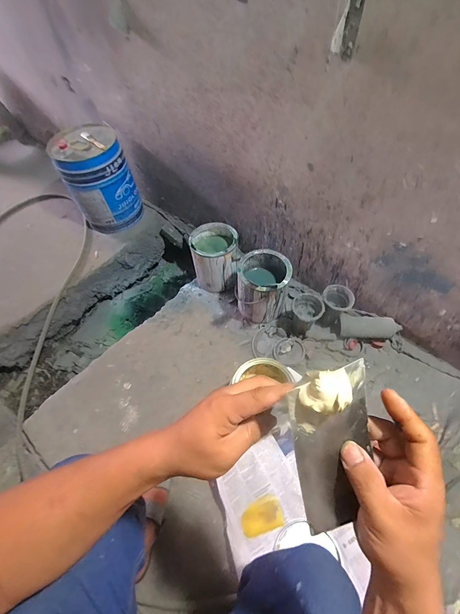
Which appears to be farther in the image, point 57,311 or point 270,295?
point 57,311

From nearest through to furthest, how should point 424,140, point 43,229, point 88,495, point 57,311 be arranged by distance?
point 88,495 < point 424,140 < point 57,311 < point 43,229

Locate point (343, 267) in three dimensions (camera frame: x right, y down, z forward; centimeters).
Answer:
(35.6, -12.4, 89.0)

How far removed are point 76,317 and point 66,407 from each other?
19.12 inches

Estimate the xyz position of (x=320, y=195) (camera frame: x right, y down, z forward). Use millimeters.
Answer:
(246, -301, 770)

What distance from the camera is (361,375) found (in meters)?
0.246

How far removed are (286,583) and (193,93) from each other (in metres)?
1.114

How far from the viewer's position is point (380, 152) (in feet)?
2.002

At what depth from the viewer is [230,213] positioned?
1.090 m

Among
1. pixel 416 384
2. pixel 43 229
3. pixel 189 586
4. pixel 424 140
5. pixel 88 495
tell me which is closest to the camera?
pixel 88 495

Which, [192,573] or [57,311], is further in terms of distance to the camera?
[57,311]

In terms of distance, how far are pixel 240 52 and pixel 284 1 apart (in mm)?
134

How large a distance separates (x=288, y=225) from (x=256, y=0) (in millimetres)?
515

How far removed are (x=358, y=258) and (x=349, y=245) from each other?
1.94 inches

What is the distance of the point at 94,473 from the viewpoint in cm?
26.5

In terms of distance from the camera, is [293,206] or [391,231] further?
[293,206]

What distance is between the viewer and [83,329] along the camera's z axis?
1.319m

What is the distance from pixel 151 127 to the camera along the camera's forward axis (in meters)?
1.016

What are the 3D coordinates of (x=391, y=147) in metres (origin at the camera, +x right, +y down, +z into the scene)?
(0.336, -0.331, 0.589)

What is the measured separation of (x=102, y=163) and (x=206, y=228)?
475mm

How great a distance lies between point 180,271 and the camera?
1.517 m

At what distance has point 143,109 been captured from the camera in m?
0.990

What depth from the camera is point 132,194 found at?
1262mm
